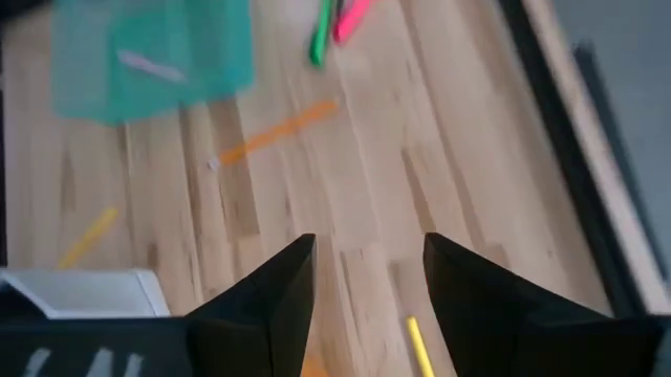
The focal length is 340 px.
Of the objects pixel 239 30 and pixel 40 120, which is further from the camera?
pixel 40 120

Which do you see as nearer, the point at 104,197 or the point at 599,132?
the point at 599,132

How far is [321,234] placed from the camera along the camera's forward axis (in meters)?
0.38

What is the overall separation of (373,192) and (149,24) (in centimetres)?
41.4

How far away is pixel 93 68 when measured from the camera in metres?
0.47

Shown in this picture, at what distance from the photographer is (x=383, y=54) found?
393 mm

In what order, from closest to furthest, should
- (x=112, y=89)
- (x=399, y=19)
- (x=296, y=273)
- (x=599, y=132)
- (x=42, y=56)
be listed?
(x=296, y=273) → (x=599, y=132) → (x=399, y=19) → (x=112, y=89) → (x=42, y=56)

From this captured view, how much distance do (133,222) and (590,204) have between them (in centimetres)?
52.5

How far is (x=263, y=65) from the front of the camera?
1.417 ft

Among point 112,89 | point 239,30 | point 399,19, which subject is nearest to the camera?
point 399,19

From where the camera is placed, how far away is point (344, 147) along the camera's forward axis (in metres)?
0.39

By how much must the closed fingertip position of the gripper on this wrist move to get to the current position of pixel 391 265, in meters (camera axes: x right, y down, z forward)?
(0.042, 0.062, 0.245)

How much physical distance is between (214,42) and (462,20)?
1.038 ft

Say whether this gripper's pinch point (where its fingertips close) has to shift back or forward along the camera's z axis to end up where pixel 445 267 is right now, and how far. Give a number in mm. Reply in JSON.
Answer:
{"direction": "back", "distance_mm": 21}

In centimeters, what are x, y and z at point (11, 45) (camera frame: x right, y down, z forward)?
(-54.8, -23.7, 56.0)

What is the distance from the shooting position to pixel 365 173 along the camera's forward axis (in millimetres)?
377

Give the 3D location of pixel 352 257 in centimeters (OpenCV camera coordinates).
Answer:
(1.2, 7.4, 36.6)

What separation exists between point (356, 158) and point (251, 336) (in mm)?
339

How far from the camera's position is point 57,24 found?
446mm

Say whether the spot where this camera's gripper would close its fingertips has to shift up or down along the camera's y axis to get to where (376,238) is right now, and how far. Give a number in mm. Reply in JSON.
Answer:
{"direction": "down", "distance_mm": 34}

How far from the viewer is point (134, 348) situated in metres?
0.03

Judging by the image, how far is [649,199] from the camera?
30.4 centimetres

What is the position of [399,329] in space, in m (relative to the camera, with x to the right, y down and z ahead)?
(0.059, 0.142, 0.342)

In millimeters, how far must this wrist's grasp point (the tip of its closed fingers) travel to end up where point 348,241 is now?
263

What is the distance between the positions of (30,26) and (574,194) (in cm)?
81.7

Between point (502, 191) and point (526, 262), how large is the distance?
72mm
